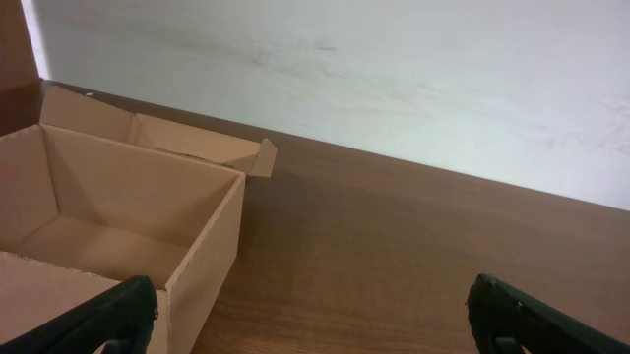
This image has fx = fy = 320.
<question>The box at (x=121, y=209) within 0.59 meters of the fingers' ends? Answer yes or no.</question>
<answer>yes</answer>
